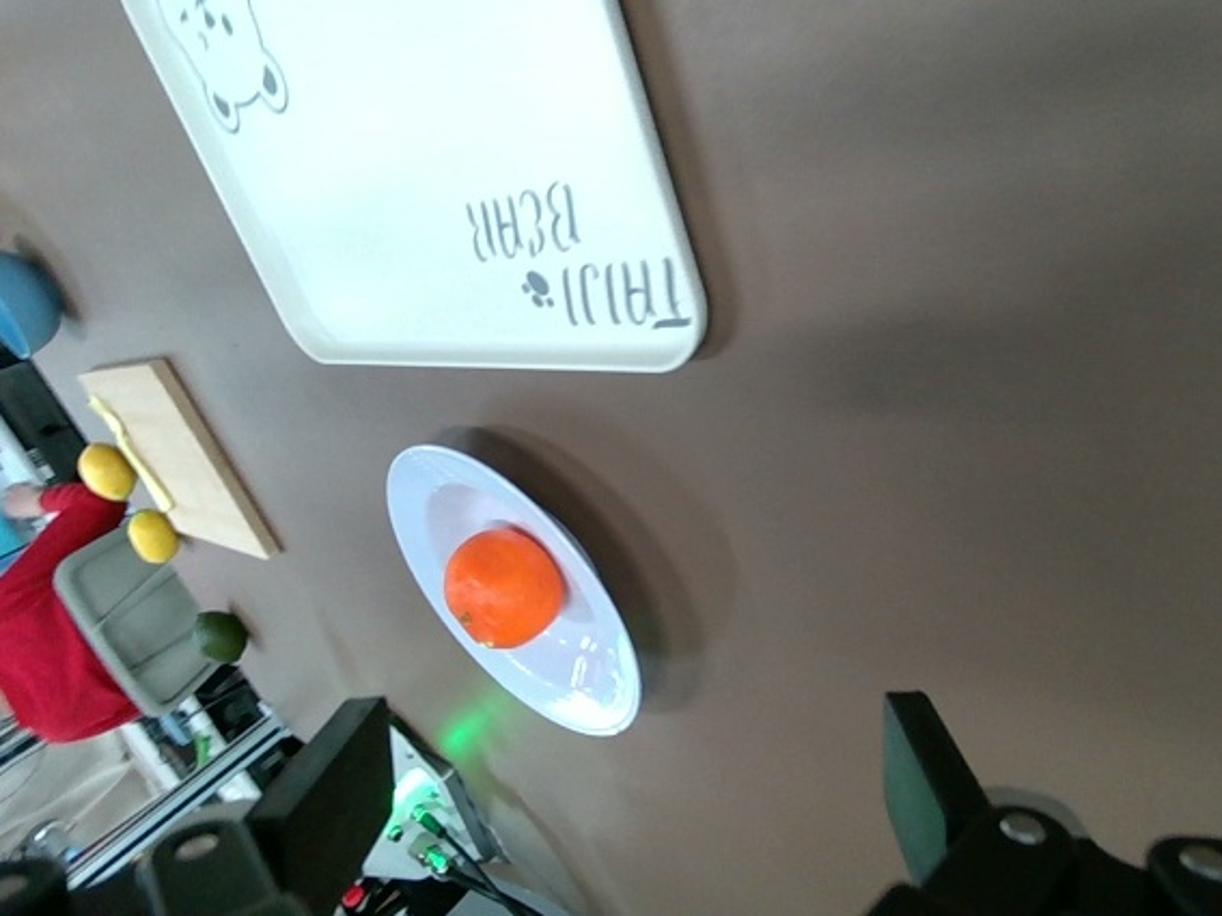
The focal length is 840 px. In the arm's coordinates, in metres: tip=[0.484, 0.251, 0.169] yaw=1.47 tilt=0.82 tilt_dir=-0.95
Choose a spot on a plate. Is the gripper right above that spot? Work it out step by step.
Plate: at (576, 677)
Spot straight below the gripper: (988, 339)
Gap right in the picture ≈ -0.201 m
Gap up in the picture ≈ -0.320 m
Picture right, in the arm's axes = (cos(yaw), sin(yaw)) = (cos(1.47), sin(1.47)) = (0.101, 0.995)
Picture up, in the arm's axes = (-sin(yaw), cos(yaw)) = (-0.995, 0.101)
Move = gap right · picture right + gap up · picture up = -0.201 · (0.101, 0.995) + (-0.320) · (-0.995, 0.101) = (0.298, -0.232) m
Target = tip + move = (0.484, 0.251) + (0.298, -0.232) = (0.782, 0.019) m
Length of the move = √(0.298² + (-0.232)²) = 0.378 m
Lined up (within 0.02 m)? 0.378 ≥ 0.02, so no
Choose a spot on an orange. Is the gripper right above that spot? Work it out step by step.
Orange: at (505, 587)
Spot straight below the gripper: (988, 339)
Gap right in the picture ≈ -0.223 m
Gap up in the picture ≈ -0.228 m
Picture right, in the arm's axes = (cos(yaw), sin(yaw)) = (cos(1.47), sin(1.47)) = (0.101, 0.995)
Picture up, in the arm's axes = (-sin(yaw), cos(yaw)) = (-0.995, 0.101)
Move = gap right · picture right + gap up · picture up = -0.223 · (0.101, 0.995) + (-0.228) · (-0.995, 0.101) = (0.204, -0.245) m
Target = tip + move = (0.484, 0.251) + (0.204, -0.245) = (0.688, 0.006) m
Length of the move = √(0.204² + (-0.245)²) = 0.319 m
Lined up (within 0.02 m)? 0.319 ≥ 0.02, so no
